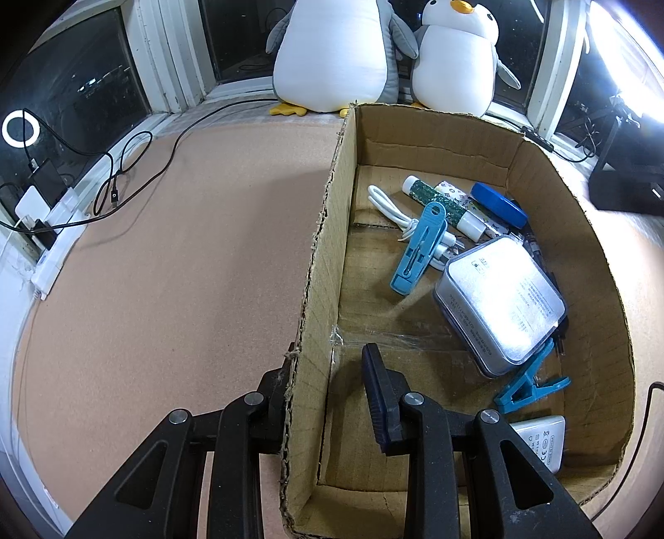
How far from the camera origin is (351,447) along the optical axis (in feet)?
0.35

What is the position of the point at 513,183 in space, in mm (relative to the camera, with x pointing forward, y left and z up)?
(187, -172, 94)

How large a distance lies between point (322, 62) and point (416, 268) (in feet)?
0.93

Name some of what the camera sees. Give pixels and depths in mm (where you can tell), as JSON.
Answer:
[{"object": "blue clip", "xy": [420, 249], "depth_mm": 134}, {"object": "white cable", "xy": [385, 207]}, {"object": "cardboard box", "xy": [431, 137], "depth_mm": 184}]

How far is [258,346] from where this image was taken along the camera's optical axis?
0.463ft

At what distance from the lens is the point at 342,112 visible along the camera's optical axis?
0.28 meters

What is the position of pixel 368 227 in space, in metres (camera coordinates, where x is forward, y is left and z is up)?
(0.176, -0.024, 0.038)

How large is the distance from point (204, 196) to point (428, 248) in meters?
0.20

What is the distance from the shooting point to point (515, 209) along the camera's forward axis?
5.39 inches

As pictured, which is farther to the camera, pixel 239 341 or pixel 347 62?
pixel 347 62

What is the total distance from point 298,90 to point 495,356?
35.4 centimetres

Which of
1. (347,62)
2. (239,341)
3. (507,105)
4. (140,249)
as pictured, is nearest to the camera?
(239,341)

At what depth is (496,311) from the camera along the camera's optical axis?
0.11 meters

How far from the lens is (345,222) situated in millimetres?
159

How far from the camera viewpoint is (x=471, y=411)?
109 mm

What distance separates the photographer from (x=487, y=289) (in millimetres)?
119

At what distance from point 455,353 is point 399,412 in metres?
0.07

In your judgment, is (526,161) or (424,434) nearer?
(424,434)
